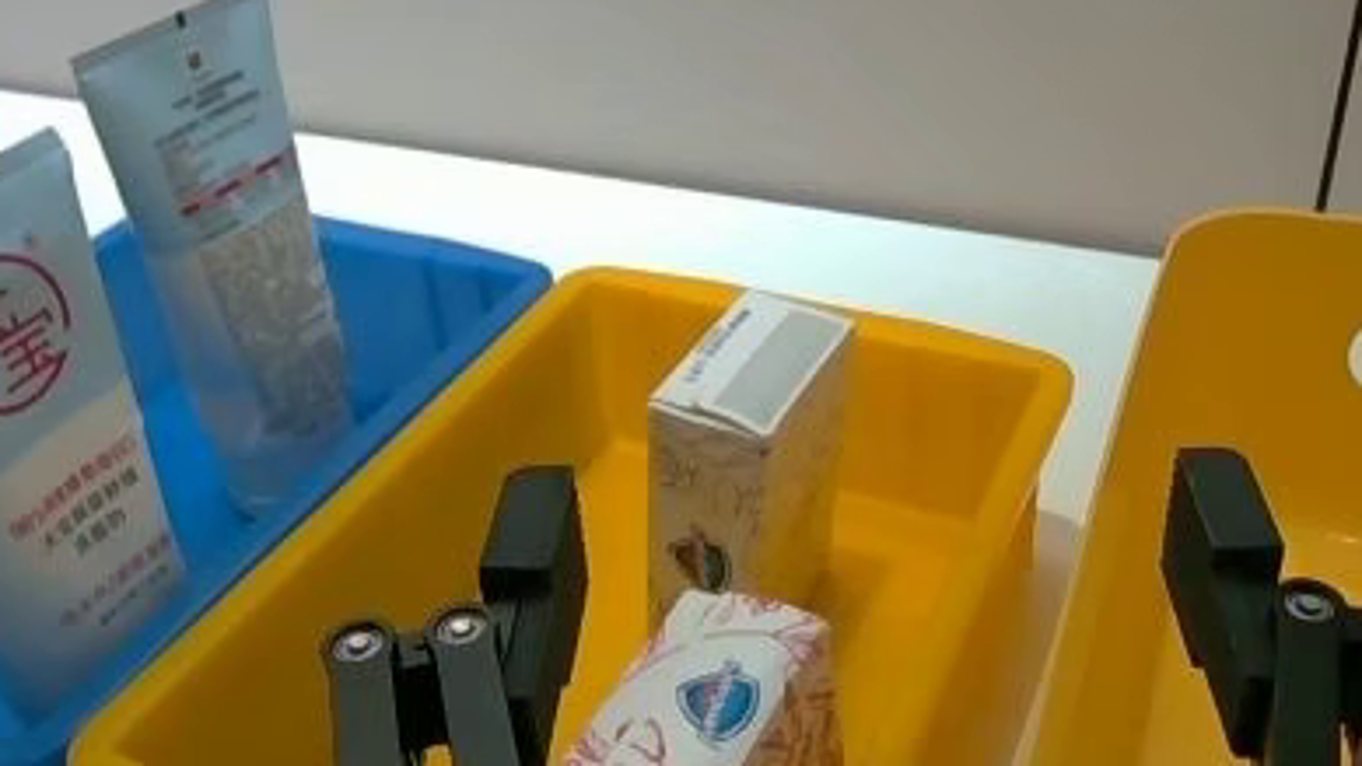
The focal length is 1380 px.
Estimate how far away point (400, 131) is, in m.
0.718
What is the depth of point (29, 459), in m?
0.326
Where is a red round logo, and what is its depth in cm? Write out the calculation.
Pixel: (1, 313)
Edges: (1, 253), (1, 414)
Apparent span = 414 − 253 = 161 px
Real span ≈ 3.8 cm
Distance = focal length × real span ÷ apparent span = 1380 × 3.8 ÷ 161 = 32.6 cm
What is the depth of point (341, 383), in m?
0.451
